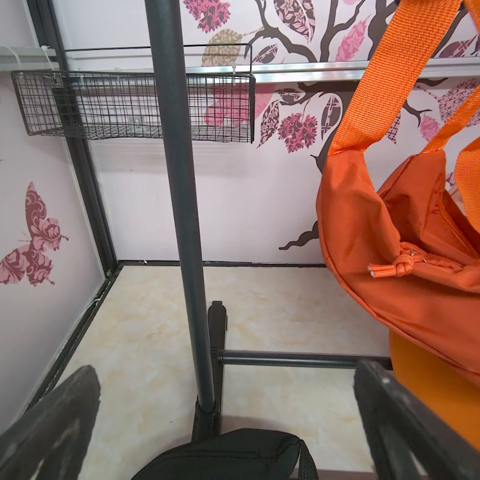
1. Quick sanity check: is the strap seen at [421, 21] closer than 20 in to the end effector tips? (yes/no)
yes
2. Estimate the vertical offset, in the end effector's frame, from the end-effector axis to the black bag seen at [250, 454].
down by 10.6 in
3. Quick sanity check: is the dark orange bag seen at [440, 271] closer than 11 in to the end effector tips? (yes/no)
yes
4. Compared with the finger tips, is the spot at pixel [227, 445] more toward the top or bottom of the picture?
bottom
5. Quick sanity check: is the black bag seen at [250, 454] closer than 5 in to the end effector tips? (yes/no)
no
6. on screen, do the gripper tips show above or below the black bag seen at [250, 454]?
above
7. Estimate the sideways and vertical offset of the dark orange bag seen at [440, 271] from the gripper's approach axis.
right by 6.7 in and down by 1.3 in
